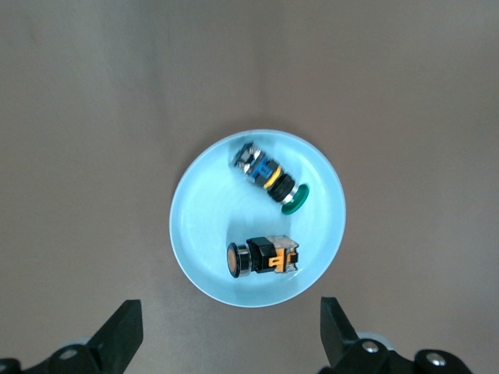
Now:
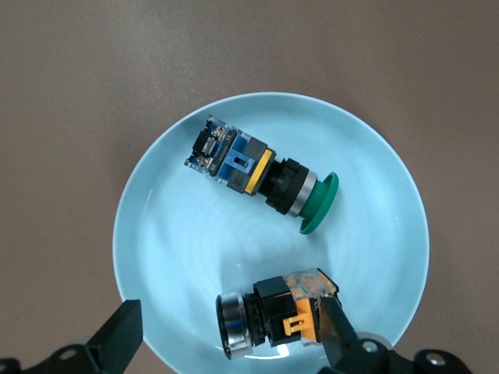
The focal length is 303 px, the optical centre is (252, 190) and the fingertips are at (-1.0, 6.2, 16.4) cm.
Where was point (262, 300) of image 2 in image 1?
[259, 247]
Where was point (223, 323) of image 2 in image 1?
[238, 256]
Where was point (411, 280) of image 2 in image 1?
[330, 247]
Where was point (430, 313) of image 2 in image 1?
[338, 264]
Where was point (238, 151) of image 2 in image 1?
[264, 165]
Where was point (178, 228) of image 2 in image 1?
[208, 200]
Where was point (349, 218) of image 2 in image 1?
[305, 209]
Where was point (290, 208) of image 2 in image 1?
[282, 200]
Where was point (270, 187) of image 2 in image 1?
[275, 187]
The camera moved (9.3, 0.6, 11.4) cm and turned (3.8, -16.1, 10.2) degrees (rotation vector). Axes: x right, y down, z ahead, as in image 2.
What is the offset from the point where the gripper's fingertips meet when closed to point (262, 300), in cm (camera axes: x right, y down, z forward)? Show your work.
Same point in image 1: (259, 247)
Lens distortion: small
With the camera's turn undone = (259, 247) rotated by (-3.8, 16.1, -10.2) degrees = (360, 262)
Shift in x = 360 - 262 = 98 px
Pixels from centre = 360 - 252 = 108 px
Depth = (focal length * move right - pixels from centre * move ahead) / shift = (303 * 9.3 - 108 * 11.4) / 98 = (2817.9 - 1231.2) / 98 = 1586.7 / 98 = 16.2 cm
Right of the camera = (x - centre x) * depth / focal length = (262 - 252) * 16.2 / 303 = 0.5 cm
Down from the camera = (y - centre y) * depth / focal length = (300 - 190) * 16.2 / 303 = 5.9 cm
Offset = (right, down, depth) - fingertips = (0.5, 5.9, 16.2) - (-1.0, 6.2, 16.4) = (1.5, -0.3, -0.2) cm
Between the fingers? yes
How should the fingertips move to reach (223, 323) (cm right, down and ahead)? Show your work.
Same point in image 1: (238, 256)
Lens distortion: small
With the camera's turn undone = (238, 256) rotated by (-3.8, 16.1, -10.2) degrees = (339, 274)
Shift in x = 339 - 223 = 116 px
Pixels from centre = 339 - 252 = 87 px
Depth = (focal length * move right - pixels from centre * move ahead) / shift = (303 * 9.3 - 87 * 11.4) / 116 = (2817.9 - 991.8) / 116 = 1826.1 / 116 = 15.7 cm
Right of the camera = (x - centre x) * depth / focal length = (223 - 252) * 15.7 / 303 = -1.5 cm
Down from the camera = (y - centre y) * depth / focal length = (323 - 190) * 15.7 / 303 = 6.9 cm
Offset = (right, down, depth) - fingertips = (-1.5, 6.9, 15.7) - (-1.0, 6.2, 16.4) = (-0.5, 0.7, -0.7) cm
Between the fingers? yes
